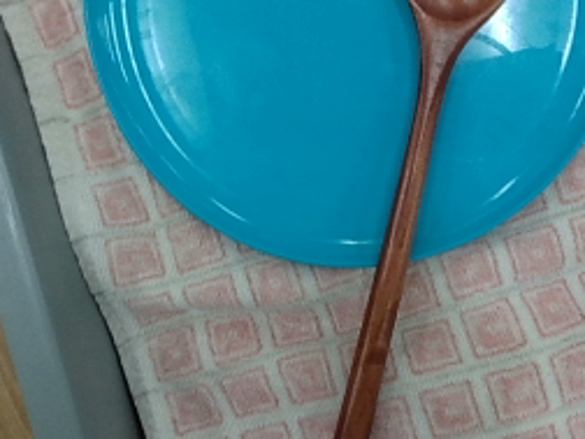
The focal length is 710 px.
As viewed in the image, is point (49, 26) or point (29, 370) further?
point (49, 26)

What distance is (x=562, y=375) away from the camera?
23.6 cm

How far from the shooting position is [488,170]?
0.237m

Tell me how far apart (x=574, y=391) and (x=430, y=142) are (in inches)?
3.79

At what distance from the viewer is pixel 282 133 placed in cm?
24.2

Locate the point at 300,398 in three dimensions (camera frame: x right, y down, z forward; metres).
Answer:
(0.003, 0.063, 0.250)

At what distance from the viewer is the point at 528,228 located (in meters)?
0.241

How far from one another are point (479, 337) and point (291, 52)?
0.116 m

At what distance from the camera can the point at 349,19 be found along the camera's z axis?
23.8cm

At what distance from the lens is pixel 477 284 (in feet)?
0.792

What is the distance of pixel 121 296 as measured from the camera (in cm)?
24.9

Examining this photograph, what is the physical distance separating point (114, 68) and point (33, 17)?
0.036 m

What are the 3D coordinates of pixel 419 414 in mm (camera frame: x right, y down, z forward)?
(43, 67, 241)

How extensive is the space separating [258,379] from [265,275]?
38 millimetres

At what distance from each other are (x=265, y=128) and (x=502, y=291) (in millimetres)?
98

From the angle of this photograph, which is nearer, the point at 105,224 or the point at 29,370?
the point at 29,370

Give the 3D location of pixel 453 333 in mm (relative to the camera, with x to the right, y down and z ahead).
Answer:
(55, 39, 242)

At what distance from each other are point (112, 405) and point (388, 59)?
152 millimetres

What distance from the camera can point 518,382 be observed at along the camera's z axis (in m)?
0.237

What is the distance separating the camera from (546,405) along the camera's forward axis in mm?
237
